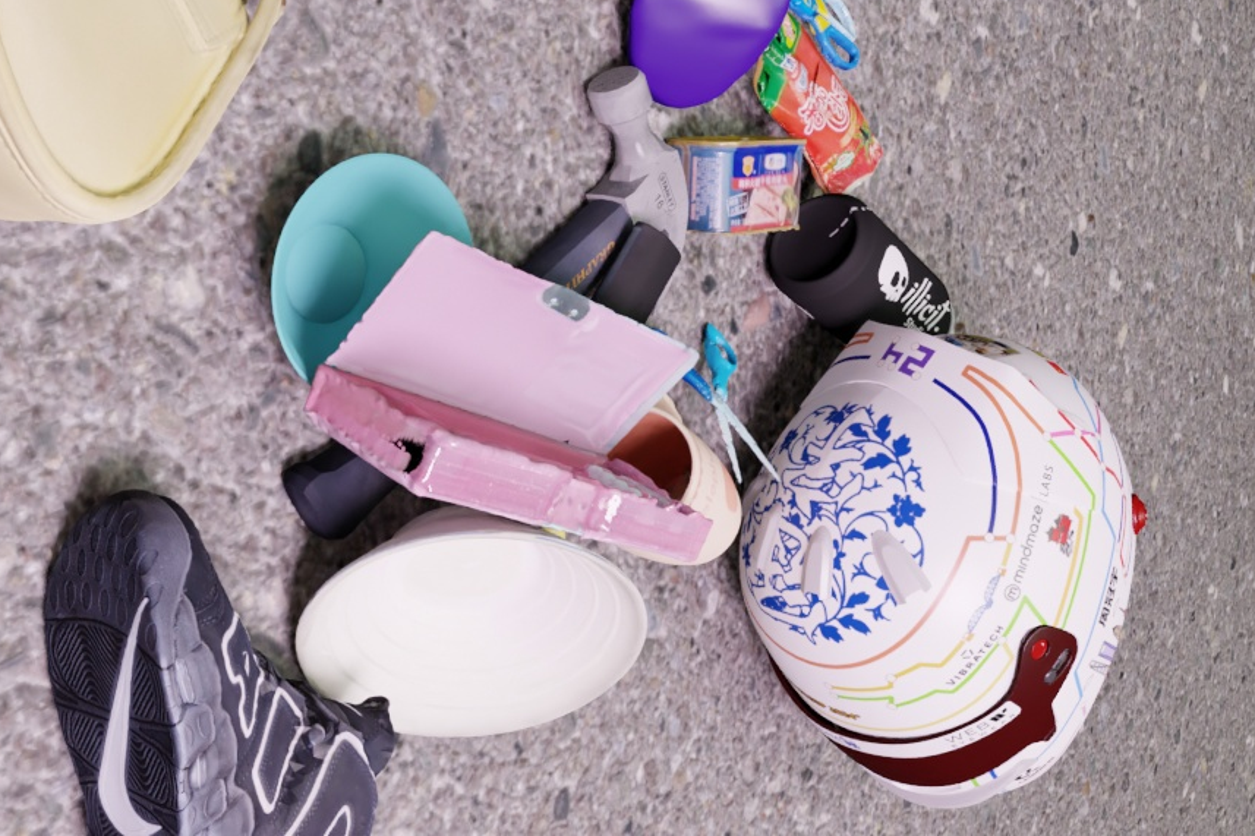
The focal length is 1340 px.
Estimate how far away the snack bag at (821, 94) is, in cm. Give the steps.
Opposite edges: (771, 42), (860, 181)
Actual size parallel to the image plane: about 11.2 cm
Size in pixels = sqrt((860 - 771)^2 + (181 - 42)^2) = 165 px
Depth = focal length * actual size / size in pixels = 1340 * 11.2 / 165 = 91.0 cm
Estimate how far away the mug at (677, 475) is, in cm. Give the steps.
Opposite edges: (665, 396), (665, 563)
Actual size parallel to the image plane: about 10.2 cm
Size in pixels = 563 - 396 = 167 px
Depth = focal length * actual size / size in pixels = 1340 * 10.2 / 167 = 81.8 cm
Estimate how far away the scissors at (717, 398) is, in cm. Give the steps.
Opposite edges: (721, 331), (774, 480)
Actual size parallel to the image plane: about 9.9 cm
Size in pixels = sqrt((774 - 721)^2 + (480 - 331)^2) = 158 px
Depth = focal length * actual size / size in pixels = 1340 * 9.9 / 158 = 84.0 cm
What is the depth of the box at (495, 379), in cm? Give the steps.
Opposite edges: (329, 356), (733, 534)
Actual size parallel to the image plane: about 21.8 cm
Size in pixels = sqrt((733 - 329)^2 + (534 - 356)^2) = 441 px
Depth = focal length * actual size / size in pixels = 1340 * 21.8 / 441 = 66.2 cm
